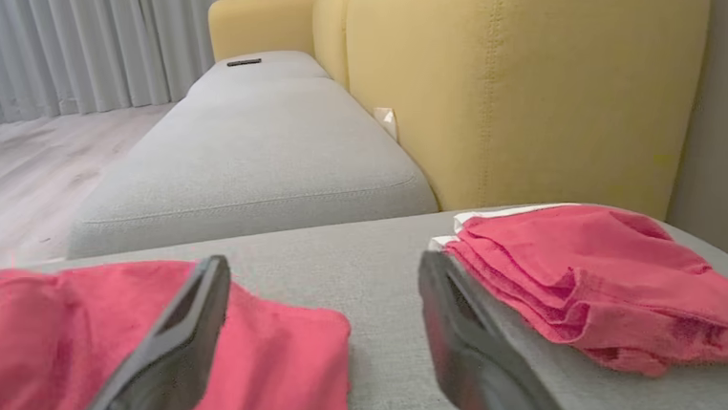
How much distance separates the camera from pixel (152, 295), in centimeters? Return JSON.
Answer: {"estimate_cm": 22.4}
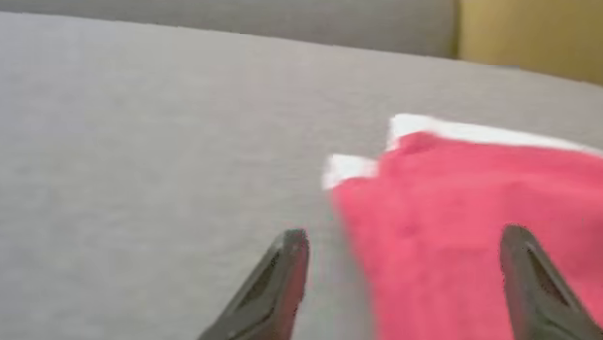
How much distance separates the camera from pixel (421, 143), in centimeters? Return JSON.
Answer: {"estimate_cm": 18.4}
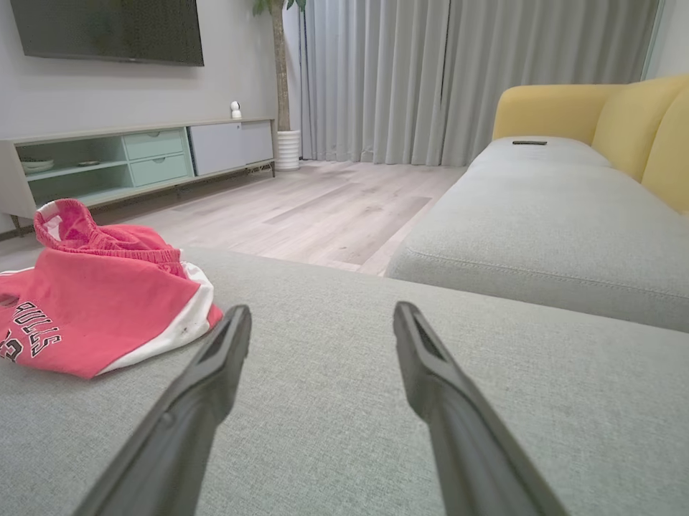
How much distance separates the camera from pixel (266, 59), in centimeters? Return JSON.
Answer: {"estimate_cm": 353.5}
